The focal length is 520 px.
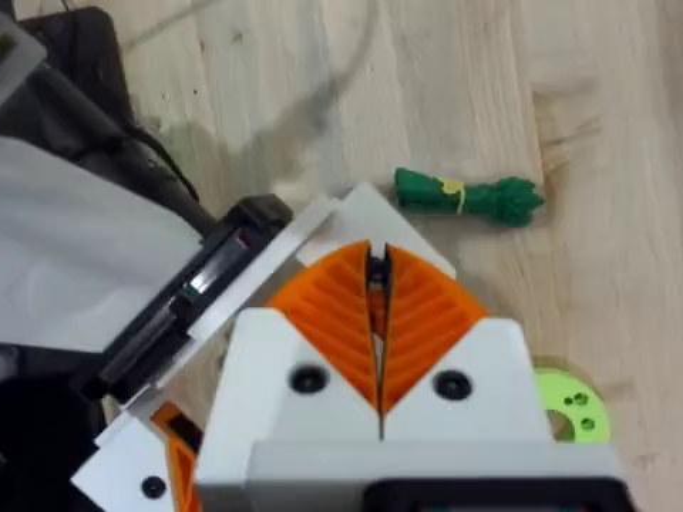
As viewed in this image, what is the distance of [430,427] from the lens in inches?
5.01

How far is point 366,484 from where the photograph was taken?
0.102 metres

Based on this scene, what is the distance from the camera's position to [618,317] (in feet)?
1.242

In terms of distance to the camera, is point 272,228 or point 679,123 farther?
point 679,123

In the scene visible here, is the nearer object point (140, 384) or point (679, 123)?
point (140, 384)

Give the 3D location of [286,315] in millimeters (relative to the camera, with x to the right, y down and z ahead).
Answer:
(-17, 19, 166)

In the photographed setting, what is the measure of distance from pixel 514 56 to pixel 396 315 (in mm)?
274

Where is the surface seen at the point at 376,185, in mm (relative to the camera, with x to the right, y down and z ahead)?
(26, -52, 384)

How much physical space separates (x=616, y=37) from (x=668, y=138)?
0.265ft

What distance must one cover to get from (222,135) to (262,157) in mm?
33

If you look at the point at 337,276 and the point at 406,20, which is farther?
the point at 406,20

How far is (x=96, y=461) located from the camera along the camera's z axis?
0.227 metres

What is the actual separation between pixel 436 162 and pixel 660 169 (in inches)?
6.37

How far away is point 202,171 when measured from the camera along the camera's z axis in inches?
15.55

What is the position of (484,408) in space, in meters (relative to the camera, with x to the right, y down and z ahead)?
(0.037, 0.039, 0.132)

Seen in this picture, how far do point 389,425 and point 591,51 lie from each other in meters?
0.339

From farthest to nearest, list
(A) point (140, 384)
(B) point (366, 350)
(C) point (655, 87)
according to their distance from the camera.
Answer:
1. (C) point (655, 87)
2. (A) point (140, 384)
3. (B) point (366, 350)

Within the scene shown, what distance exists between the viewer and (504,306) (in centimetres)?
38.5

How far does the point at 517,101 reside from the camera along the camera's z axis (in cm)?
36.7

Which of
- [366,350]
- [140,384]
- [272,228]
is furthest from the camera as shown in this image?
[140,384]

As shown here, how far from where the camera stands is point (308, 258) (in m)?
0.206

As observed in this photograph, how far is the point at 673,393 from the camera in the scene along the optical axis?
0.381 m
